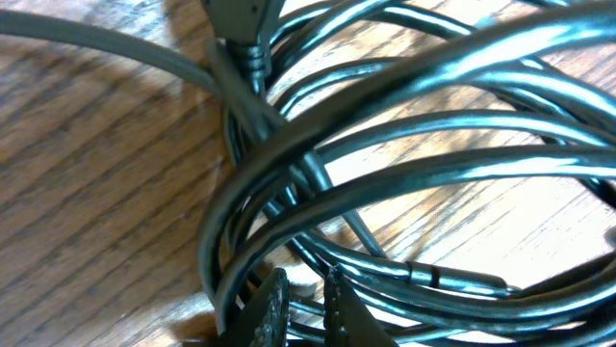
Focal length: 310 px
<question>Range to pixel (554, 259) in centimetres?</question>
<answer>16.6 centimeters.</answer>
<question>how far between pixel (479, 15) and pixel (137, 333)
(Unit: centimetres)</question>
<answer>14.8 centimeters.</answer>
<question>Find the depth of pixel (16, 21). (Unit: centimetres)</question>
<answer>6.2 centimeters.</answer>
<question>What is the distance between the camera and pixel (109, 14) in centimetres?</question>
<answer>6.8 centimeters.</answer>
